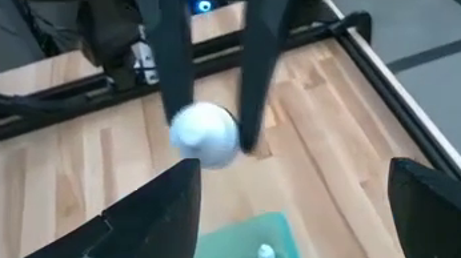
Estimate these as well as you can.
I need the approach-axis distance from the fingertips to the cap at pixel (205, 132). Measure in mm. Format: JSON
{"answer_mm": 6}
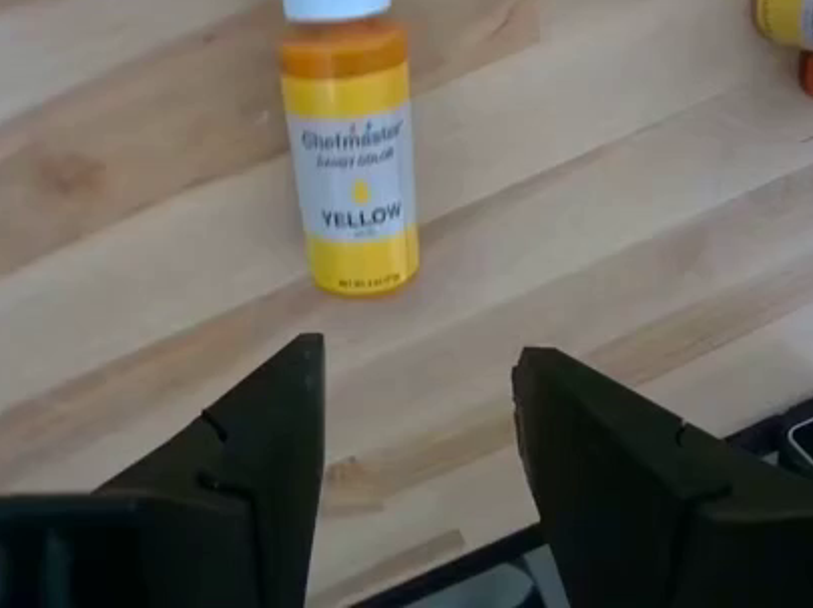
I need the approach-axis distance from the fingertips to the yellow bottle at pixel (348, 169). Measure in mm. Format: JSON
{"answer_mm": 71}
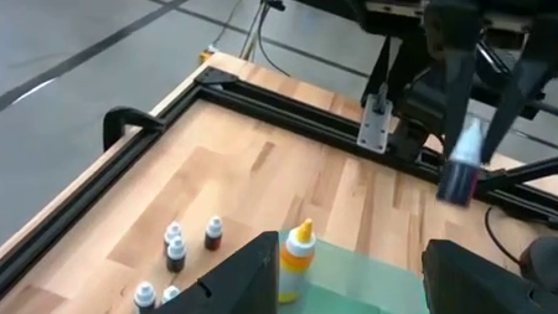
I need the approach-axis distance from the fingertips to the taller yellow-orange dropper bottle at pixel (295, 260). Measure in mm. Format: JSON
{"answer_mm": 251}
